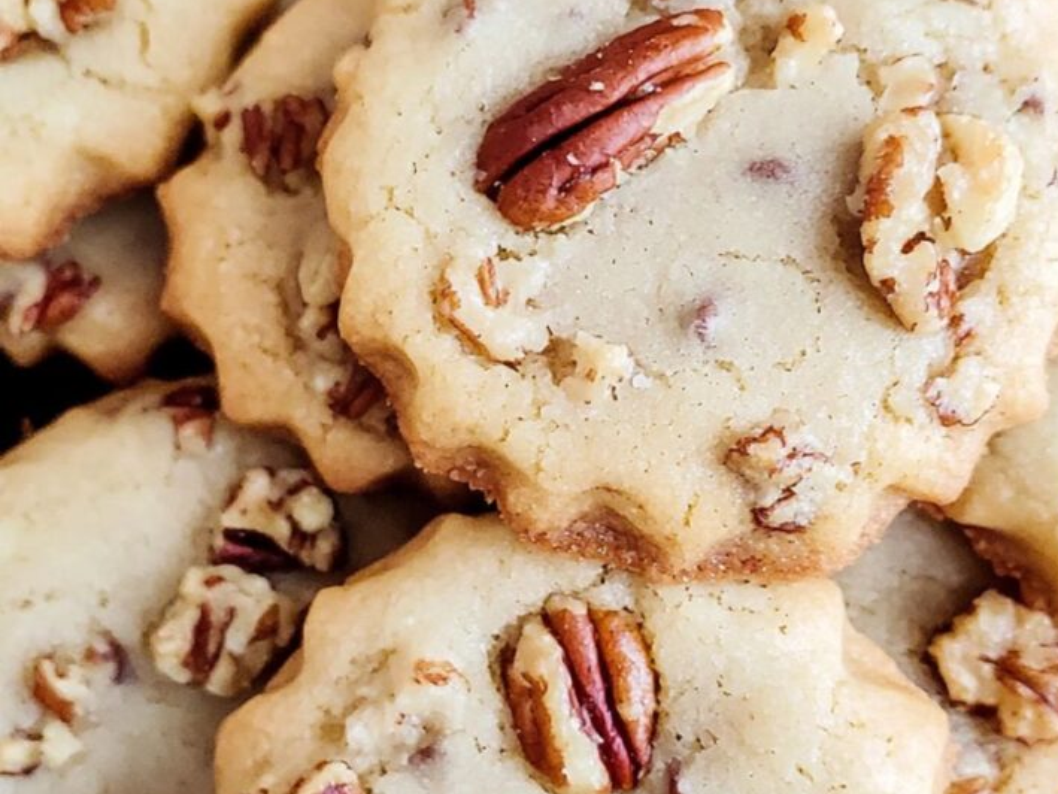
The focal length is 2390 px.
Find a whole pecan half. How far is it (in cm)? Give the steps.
Position in the image: (600, 117)
Edge pixels: (494, 199), (725, 24)
Size in pixels = √((725 - 494)² + (199 - 24)²) = 290 px
Actual size ≈ 2.8 cm
Depth = focal length · actual size / size in pixels = 2390 · 2.8 / 290 = 23.1 cm
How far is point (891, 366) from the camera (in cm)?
23.0
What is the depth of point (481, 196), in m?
0.23
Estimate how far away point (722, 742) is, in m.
0.23
